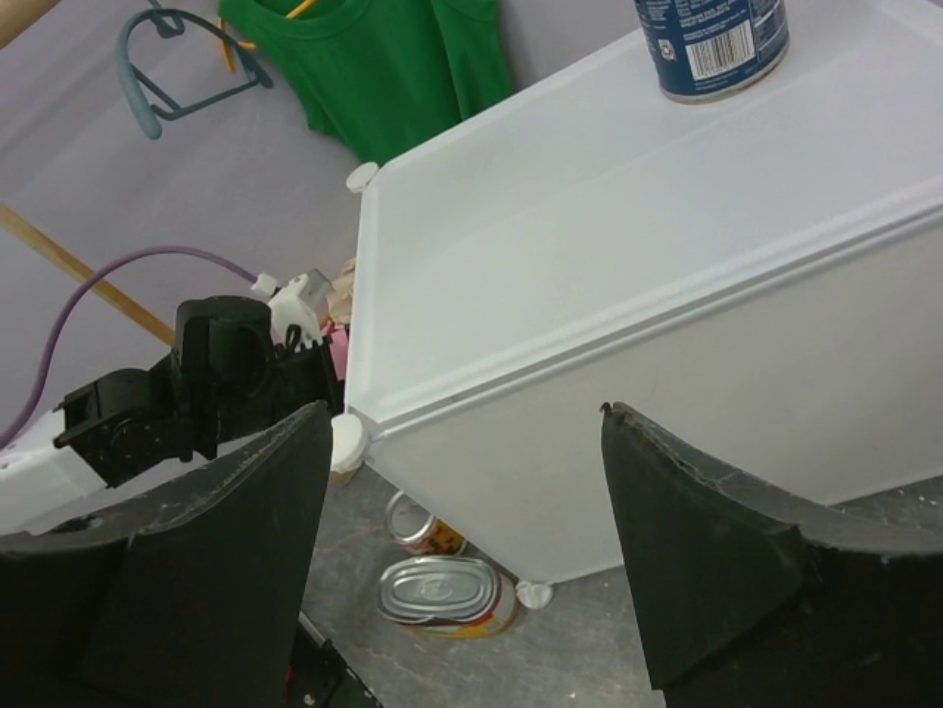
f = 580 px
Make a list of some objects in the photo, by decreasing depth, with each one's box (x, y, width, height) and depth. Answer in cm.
1. green shirt: [220, 0, 293, 164]; 74.9 cm
2. round tin can: [386, 491, 81, 65]; 58.3 cm
3. round tin can: [379, 556, 138, 83]; 55.2 cm
4. teal plastic hanger: [116, 0, 157, 140]; 45.2 cm
5. blue tin can: [635, 0, 153, 103]; 35.5 cm

